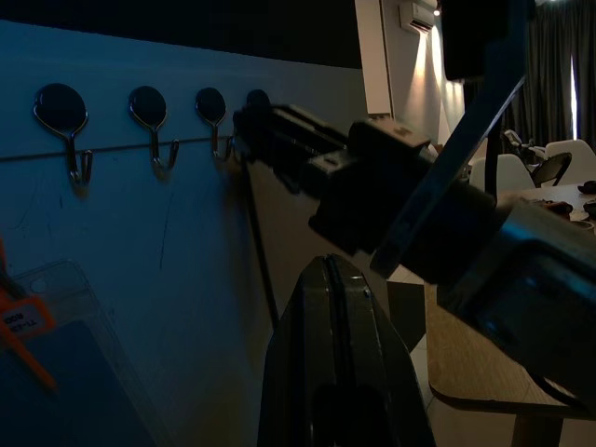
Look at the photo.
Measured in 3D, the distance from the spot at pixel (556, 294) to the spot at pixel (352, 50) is 13.4 in.
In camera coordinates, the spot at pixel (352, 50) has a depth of 15.5 in.
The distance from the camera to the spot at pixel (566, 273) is 4.9 in.
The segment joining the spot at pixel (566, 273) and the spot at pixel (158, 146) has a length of 7.6 in.
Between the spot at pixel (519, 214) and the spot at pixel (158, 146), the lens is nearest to the spot at pixel (519, 214).
